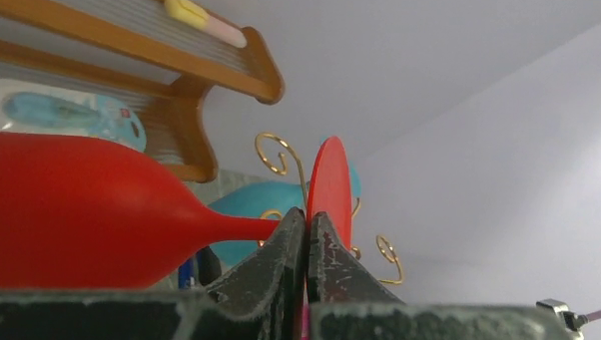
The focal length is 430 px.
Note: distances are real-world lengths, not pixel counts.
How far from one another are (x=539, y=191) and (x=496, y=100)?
235mm

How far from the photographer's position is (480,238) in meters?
0.964

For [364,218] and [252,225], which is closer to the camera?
[252,225]

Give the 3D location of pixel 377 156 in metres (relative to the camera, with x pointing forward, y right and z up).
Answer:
(1.121, 0.205, 0.037)

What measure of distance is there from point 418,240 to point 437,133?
270mm

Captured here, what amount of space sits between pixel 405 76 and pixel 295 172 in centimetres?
38.4

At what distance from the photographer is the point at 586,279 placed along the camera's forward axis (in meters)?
0.846

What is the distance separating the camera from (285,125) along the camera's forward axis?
2.722ft

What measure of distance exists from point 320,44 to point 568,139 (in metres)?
0.627

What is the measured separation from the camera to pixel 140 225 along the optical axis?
0.561 ft

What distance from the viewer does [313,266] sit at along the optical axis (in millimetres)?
92

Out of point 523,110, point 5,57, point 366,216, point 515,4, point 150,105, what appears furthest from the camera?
point 366,216

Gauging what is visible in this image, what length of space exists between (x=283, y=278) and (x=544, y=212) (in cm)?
98.1

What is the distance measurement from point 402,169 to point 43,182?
98.0 cm

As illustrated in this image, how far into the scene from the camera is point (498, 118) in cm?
98.0

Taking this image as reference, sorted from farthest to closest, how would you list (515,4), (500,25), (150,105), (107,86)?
1. (500,25)
2. (515,4)
3. (150,105)
4. (107,86)

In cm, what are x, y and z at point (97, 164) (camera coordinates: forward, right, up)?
(17.7, -8.1, 0.2)

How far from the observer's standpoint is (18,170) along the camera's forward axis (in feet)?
0.571

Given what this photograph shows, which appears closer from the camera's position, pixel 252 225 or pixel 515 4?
pixel 252 225

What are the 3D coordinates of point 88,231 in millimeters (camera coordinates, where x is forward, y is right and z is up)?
(167, -80, -23)

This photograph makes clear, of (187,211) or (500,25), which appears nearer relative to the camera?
(187,211)

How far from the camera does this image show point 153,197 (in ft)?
0.574

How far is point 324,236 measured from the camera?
0.111 m
